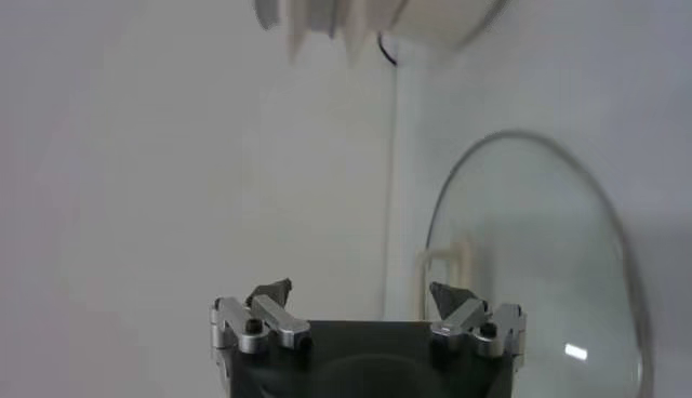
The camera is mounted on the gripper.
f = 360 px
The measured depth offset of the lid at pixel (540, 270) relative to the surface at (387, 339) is ten centimetres.
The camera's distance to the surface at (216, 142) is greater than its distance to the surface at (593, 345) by forty centimetres.
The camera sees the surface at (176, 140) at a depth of sixty centimetres.
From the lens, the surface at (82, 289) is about fifty-eight centimetres away.
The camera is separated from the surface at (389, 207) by sixty-four centimetres.
